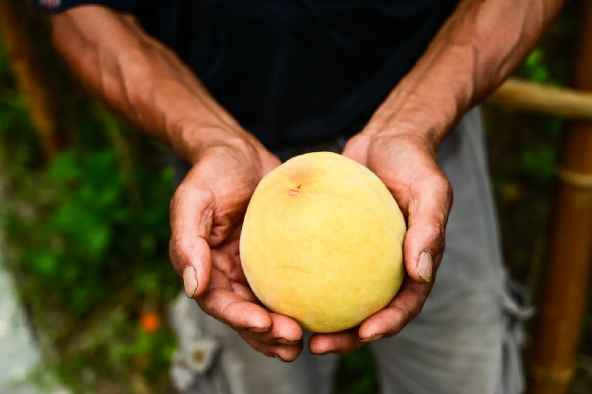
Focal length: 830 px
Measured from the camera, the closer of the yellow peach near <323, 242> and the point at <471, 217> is the yellow peach near <323, 242>.
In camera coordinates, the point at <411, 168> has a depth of 58.3 cm.
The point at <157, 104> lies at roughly 68.0 cm from the camera.
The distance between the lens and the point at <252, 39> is 66.0 cm.
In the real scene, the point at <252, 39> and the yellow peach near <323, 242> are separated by 20.2 cm, point to point.
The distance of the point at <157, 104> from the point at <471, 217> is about 28.4 cm.
